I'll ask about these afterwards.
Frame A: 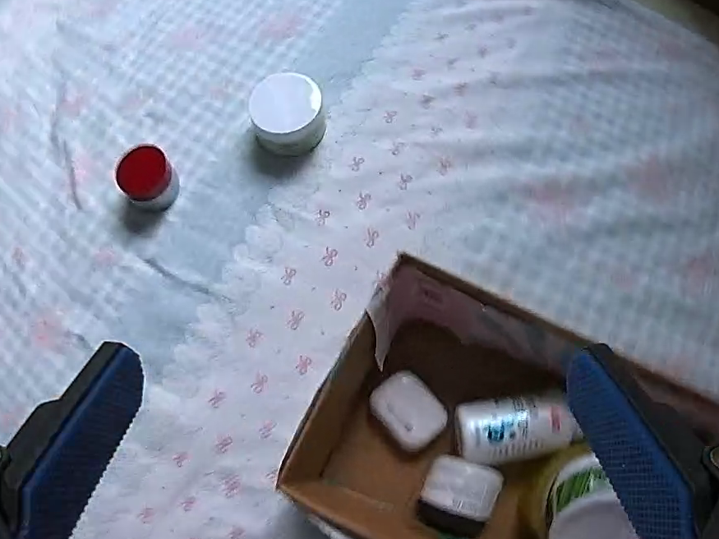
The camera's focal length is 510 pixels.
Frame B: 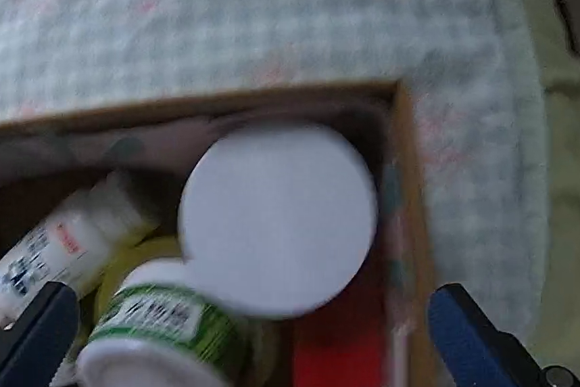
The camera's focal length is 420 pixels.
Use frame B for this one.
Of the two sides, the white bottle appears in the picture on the left.
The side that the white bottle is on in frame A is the right.
